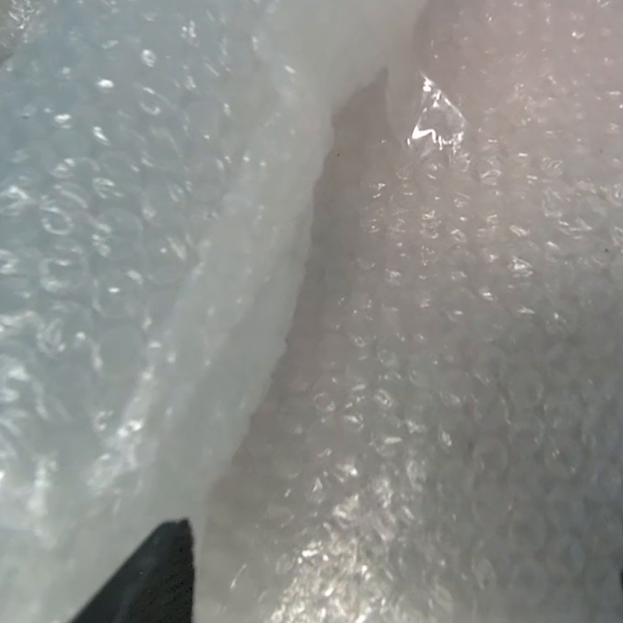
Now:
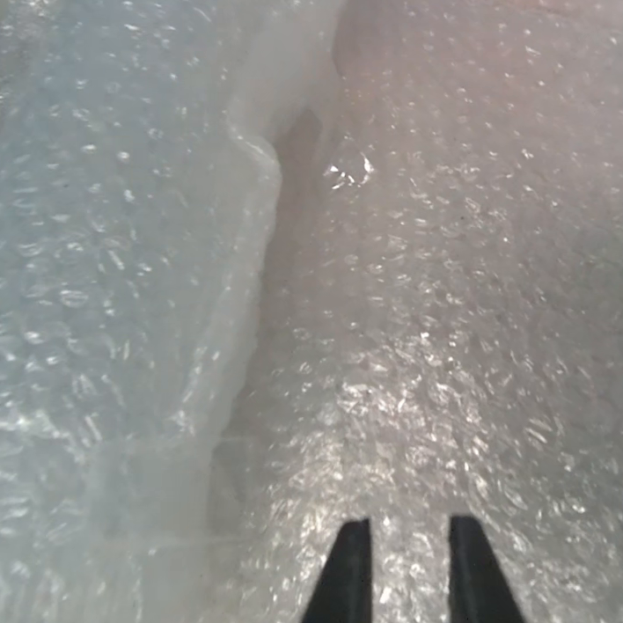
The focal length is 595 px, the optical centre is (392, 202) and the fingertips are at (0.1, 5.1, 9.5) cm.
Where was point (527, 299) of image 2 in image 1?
out of view
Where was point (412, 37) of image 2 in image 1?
[555, 18]
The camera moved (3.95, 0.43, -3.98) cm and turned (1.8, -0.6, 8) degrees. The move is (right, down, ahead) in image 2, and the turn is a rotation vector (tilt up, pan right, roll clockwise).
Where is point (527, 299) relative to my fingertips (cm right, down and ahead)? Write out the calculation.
In image 1: out of view, so can't triangulate
Depth by eye ≈ 19.6 cm
Right of the camera ≈ 4.5 cm
Down from the camera ≈ 3.0 cm
From the fingertips = (right, down, depth) - fingertips = (4.5, 3.0, 19.6) - (0.1, 5.1, 9.5) = (4.4, -2.1, 10.1) cm
Would the fingertips close on that exact spot? no
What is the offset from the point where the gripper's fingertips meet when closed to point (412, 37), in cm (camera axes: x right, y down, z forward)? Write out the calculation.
In image 1: (555, 18)
Lens distortion: small
With the camera's turn undone = (555, 18) rotated by (-1.8, 0.6, -8) degrees = (534, 17)
Shift in x = 534 - 412 = 122 px
Pixels from centre = 534 - 392 = 142 px
Depth = (focal length · move right - pixels from centre · move ahead) / shift = (595 · 3.95 - 142 · (-3.98)) / 122 = (2350.25 - (-565.16)) / 122 = 2915.41 / 122 = 23.9 cm
Right of the camera ≈ 0.8 cm
Down from the camera ≈ -6.2 cm
From the fingertips = (right, down, depth) - fingertips = (0.8, -6.2, 23.9) - (0.1, 5.1, 9.5) = (0.7, -11.3, 14.4) cm
Would the fingertips close on that exact spot? no
